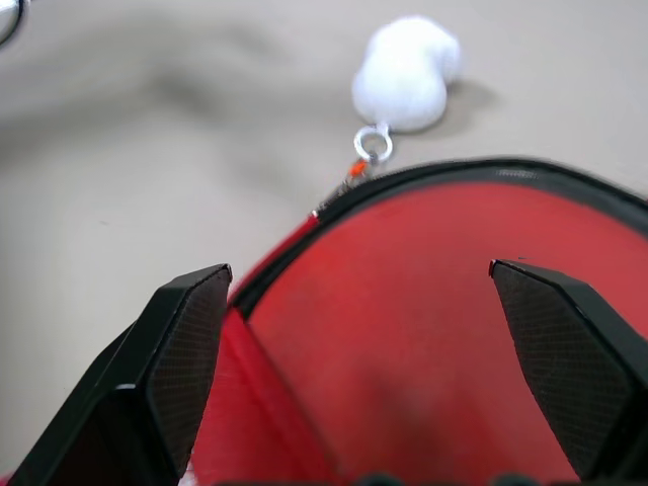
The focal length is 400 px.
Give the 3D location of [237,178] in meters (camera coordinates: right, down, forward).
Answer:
(-0.043, -0.034, 0.213)

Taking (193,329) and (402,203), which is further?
(402,203)

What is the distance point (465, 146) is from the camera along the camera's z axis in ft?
0.681

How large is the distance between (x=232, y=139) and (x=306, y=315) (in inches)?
5.23

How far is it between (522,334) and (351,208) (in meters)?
0.101

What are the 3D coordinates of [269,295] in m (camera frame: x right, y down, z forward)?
(-0.019, 0.020, 0.155)

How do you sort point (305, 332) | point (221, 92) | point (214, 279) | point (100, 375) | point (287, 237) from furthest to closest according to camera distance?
1. point (221, 92)
2. point (287, 237)
3. point (305, 332)
4. point (214, 279)
5. point (100, 375)

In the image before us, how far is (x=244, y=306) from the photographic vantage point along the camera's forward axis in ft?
0.502

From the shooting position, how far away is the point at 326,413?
12.3 cm

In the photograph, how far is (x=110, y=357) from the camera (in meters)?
0.065

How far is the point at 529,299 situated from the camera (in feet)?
0.282

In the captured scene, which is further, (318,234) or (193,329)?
(318,234)

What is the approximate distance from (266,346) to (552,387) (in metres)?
0.090

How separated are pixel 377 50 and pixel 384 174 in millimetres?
70

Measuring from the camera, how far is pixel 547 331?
0.259ft

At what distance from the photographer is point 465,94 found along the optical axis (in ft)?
0.770

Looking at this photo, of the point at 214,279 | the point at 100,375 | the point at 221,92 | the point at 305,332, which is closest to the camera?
the point at 100,375

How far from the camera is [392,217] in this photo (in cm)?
17.2

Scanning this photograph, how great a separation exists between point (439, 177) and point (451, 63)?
8.3 cm

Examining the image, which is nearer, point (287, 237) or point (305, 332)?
point (305, 332)

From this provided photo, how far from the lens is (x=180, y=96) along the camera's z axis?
0.893 ft

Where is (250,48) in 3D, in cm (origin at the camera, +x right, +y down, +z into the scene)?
(-5.2, -14.9, 30.5)

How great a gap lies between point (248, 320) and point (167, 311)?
0.256 ft
